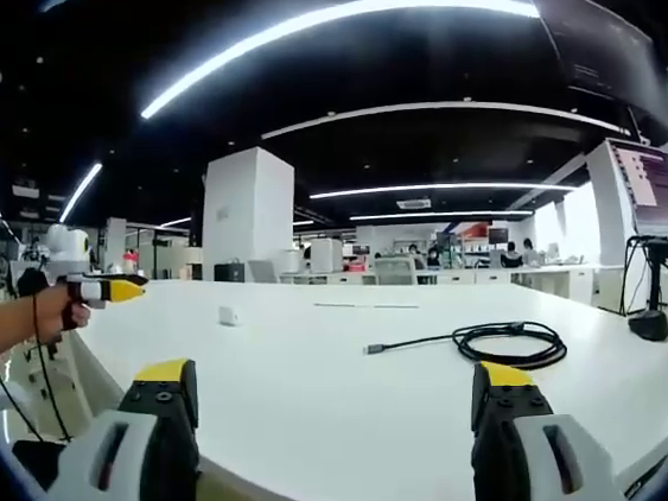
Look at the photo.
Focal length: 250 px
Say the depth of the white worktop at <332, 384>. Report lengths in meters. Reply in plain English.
The depth is 0.22 m.
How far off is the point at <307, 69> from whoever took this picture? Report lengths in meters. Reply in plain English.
Depth: 2.12 m.
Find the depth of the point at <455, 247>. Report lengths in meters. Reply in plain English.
That's 5.73 m.
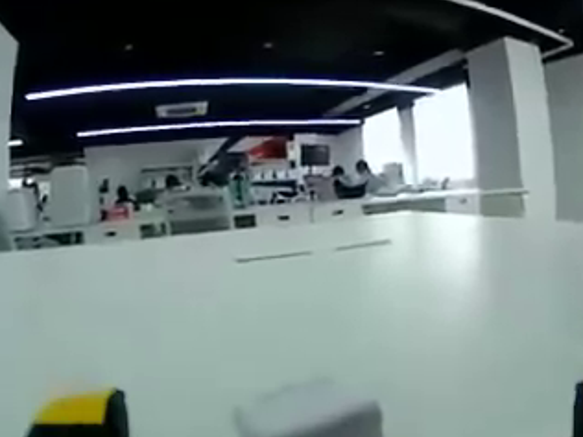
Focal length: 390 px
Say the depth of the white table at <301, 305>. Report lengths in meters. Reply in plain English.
The depth is 0.38 m.
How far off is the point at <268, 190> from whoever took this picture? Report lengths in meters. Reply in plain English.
Depth: 6.25 m.
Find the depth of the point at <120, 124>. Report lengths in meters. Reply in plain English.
That's 5.79 m.
